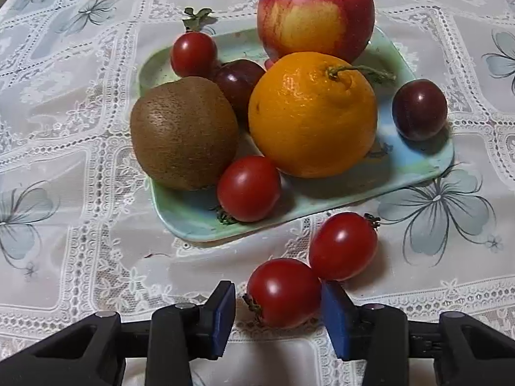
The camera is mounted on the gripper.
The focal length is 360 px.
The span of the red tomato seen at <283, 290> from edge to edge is 3.0 cm.
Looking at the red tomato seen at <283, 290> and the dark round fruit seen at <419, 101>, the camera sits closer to the red tomato.
